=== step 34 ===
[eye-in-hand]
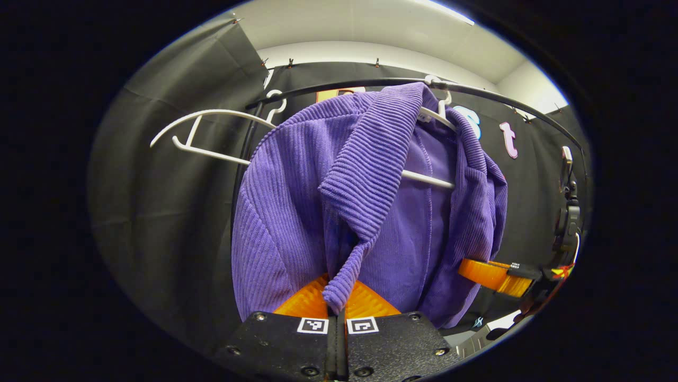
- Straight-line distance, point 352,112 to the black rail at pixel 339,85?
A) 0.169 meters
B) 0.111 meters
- A)
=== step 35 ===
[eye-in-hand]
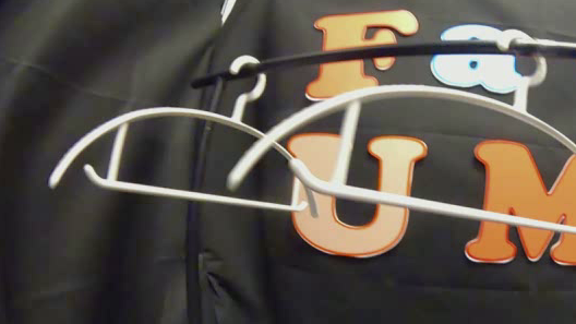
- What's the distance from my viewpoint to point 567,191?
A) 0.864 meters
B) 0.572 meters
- B)
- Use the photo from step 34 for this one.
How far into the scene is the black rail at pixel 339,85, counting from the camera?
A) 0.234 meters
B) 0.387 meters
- A)
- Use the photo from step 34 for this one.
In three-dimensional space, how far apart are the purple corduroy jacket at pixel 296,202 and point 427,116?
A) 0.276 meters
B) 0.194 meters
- B)
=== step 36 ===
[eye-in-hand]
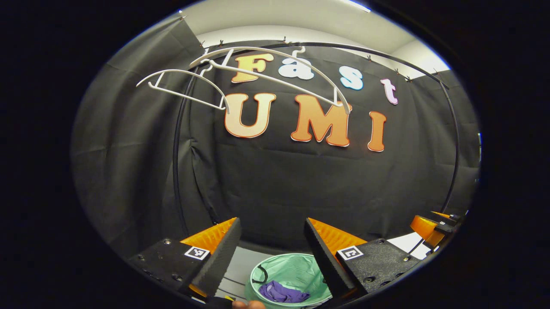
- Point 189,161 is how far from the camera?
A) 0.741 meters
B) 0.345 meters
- A)
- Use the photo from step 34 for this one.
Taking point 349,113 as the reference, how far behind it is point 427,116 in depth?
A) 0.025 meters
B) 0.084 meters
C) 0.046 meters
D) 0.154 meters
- C)
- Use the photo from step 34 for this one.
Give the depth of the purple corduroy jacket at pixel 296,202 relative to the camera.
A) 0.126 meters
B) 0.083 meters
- A)
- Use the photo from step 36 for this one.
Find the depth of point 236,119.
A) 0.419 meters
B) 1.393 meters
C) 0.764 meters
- C)
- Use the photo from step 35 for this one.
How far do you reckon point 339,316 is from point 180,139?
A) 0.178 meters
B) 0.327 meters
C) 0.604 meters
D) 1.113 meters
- C)
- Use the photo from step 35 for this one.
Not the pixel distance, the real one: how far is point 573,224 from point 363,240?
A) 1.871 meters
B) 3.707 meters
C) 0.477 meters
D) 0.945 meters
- C)
